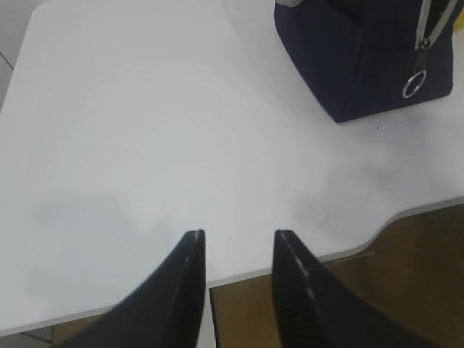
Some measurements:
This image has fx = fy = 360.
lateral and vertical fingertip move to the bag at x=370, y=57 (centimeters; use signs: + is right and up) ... [+12.1, +4.8]
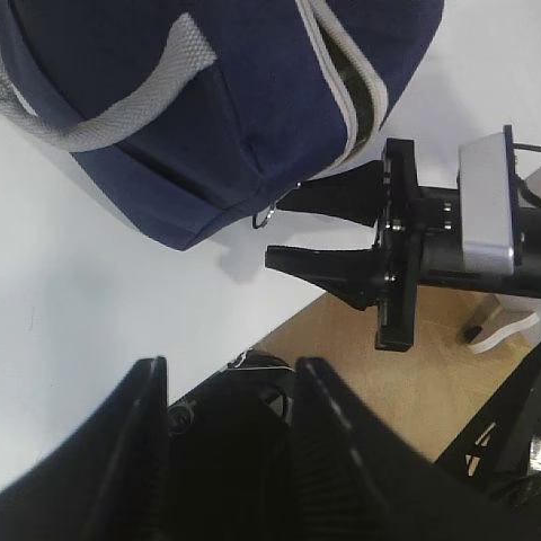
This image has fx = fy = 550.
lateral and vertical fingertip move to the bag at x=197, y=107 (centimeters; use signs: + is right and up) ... [-1.4, +4.8]
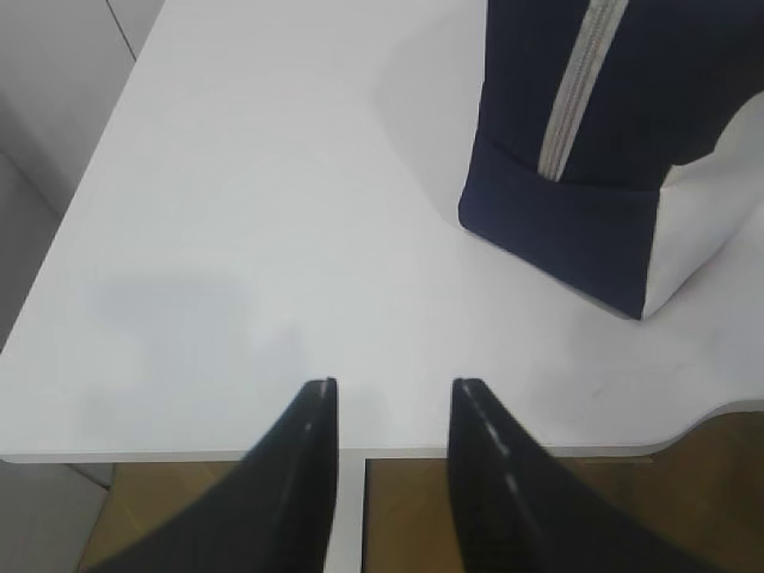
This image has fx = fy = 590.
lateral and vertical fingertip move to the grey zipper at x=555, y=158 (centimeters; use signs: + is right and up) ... [+7.4, +2.7]
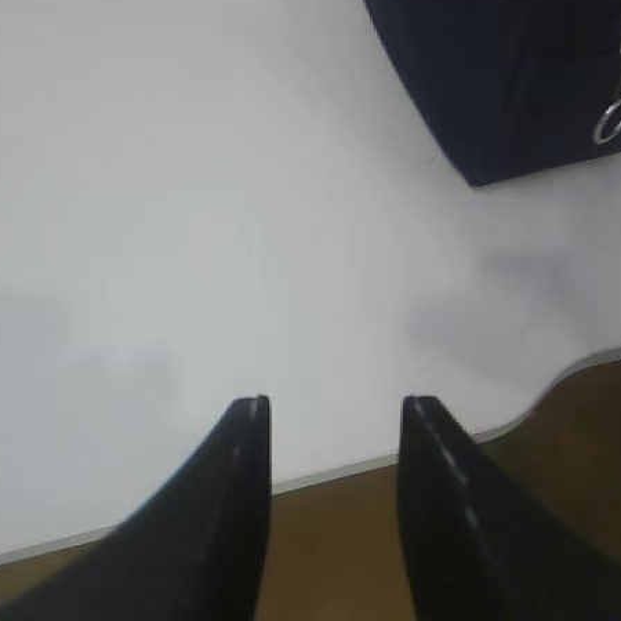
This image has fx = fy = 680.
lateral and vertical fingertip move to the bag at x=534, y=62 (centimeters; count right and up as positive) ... [+9.7, +5.0]
